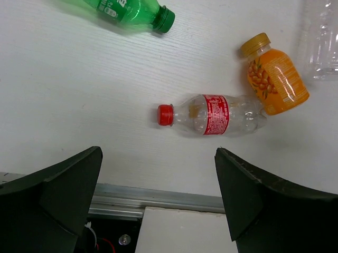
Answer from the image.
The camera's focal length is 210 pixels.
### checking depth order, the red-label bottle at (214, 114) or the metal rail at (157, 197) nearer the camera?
red-label bottle

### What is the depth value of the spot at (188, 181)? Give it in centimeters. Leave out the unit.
35.4

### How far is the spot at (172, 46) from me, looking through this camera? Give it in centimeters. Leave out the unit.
30.5

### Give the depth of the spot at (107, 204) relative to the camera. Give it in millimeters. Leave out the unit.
337

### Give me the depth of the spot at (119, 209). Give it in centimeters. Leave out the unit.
34.1

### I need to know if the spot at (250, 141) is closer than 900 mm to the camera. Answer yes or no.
yes

